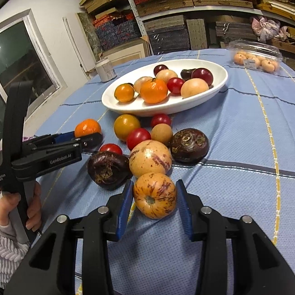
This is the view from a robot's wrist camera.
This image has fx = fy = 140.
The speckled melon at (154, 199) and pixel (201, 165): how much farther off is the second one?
40 mm

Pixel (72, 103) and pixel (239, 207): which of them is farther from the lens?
Pixel (72, 103)

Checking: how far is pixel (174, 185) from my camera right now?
110 mm

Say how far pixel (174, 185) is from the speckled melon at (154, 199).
20 mm

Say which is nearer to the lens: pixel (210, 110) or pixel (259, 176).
Pixel (259, 176)

